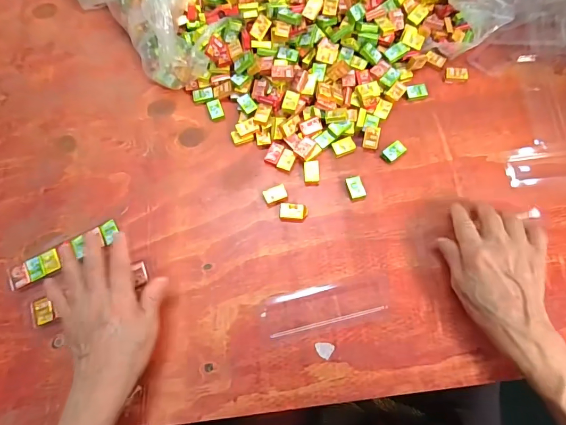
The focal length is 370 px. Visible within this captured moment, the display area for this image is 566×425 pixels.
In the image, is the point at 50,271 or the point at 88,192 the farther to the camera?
the point at 88,192

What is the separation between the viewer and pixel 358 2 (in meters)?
0.455

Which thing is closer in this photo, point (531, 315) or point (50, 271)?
point (531, 315)

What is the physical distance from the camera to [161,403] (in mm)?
358

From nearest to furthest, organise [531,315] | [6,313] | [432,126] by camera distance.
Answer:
[531,315] → [6,313] → [432,126]

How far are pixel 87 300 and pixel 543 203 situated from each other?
0.484 m

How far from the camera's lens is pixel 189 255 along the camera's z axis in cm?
40.4

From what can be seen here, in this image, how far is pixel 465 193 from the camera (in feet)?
1.369

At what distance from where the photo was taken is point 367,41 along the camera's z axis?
461 millimetres

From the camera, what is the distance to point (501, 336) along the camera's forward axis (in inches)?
12.59

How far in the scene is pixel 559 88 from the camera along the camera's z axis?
456 millimetres

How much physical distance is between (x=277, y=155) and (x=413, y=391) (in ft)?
0.928

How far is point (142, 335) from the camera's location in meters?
0.342

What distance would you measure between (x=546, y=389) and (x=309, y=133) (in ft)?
1.077

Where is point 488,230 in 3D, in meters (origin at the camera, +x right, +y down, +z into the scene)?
(0.200, 0.017, 0.360)

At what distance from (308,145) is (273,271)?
0.150m

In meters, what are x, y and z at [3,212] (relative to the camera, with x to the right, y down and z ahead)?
(-0.327, 0.000, 0.432)

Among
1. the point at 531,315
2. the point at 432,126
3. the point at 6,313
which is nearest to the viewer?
the point at 531,315

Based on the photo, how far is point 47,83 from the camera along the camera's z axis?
19.30 inches

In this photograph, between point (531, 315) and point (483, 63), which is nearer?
point (531, 315)

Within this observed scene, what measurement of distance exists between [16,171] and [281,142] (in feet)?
1.067

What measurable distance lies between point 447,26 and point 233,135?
31.2cm

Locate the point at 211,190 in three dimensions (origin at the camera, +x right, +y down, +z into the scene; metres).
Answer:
(-0.083, -0.026, 0.430)
